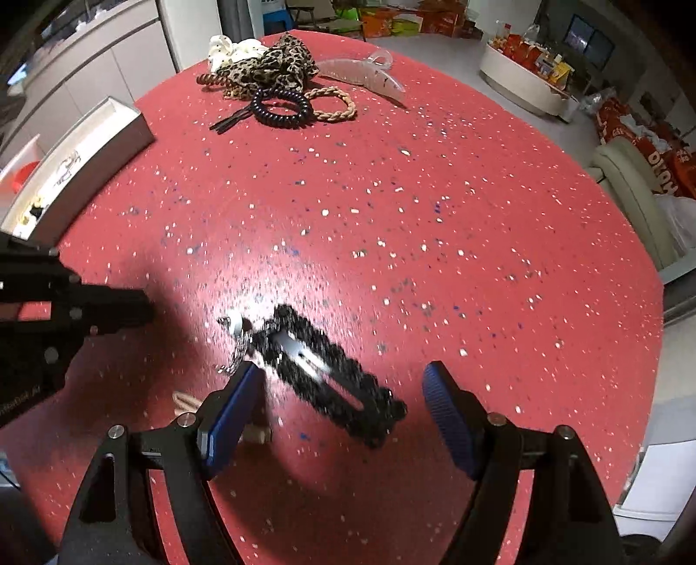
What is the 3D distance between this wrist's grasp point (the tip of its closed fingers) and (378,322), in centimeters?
3.0

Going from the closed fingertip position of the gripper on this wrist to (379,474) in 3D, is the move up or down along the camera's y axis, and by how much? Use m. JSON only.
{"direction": "down", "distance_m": 0.049}

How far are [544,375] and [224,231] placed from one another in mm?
216

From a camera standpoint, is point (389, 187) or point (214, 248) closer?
point (214, 248)

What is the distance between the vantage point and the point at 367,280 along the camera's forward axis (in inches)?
5.51

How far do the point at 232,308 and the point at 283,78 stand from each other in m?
0.218

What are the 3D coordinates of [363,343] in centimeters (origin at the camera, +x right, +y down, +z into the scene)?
(1.1, 2.2, 12.9)

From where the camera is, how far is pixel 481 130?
201mm

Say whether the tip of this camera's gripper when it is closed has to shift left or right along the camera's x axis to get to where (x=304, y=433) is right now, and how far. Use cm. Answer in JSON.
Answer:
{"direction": "left", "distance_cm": 1.8}

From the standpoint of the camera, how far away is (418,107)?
20.4 cm

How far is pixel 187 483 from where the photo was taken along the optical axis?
46 millimetres

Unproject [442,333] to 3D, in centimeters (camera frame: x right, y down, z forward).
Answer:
(5.3, 1.9, 13.2)

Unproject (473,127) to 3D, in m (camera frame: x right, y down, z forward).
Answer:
(0.131, -0.167, 0.201)

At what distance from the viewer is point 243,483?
0.102 metres

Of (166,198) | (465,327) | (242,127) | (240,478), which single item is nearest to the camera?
(240,478)

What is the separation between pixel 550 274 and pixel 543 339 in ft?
0.168

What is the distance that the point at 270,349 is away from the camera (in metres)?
0.124

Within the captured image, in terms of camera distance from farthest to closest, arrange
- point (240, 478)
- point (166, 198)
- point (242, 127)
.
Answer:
1. point (242, 127)
2. point (166, 198)
3. point (240, 478)

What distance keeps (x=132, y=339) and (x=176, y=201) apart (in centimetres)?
9.9

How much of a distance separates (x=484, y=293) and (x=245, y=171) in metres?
0.175

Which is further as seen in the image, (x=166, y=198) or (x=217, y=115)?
(x=217, y=115)

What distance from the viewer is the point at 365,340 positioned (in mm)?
130

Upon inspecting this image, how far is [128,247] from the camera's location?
0.141 m

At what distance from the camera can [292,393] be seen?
0.392 ft

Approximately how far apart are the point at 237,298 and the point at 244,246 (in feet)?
0.104

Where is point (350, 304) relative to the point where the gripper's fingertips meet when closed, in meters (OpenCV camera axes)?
(0.004, -0.033, 0.006)
